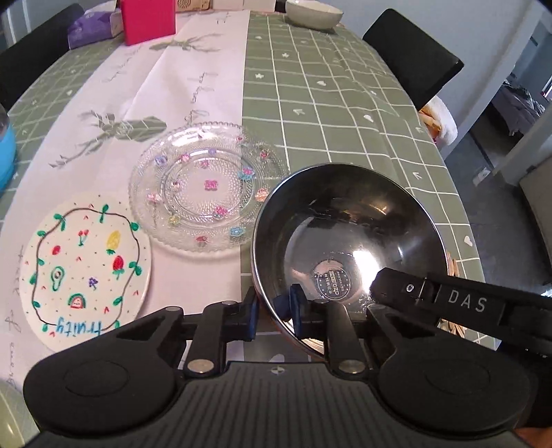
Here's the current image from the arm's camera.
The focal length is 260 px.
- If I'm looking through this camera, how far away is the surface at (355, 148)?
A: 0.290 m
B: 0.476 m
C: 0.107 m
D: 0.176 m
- A
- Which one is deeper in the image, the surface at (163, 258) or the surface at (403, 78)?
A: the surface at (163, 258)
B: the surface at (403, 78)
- B
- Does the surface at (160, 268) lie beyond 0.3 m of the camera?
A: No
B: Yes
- A
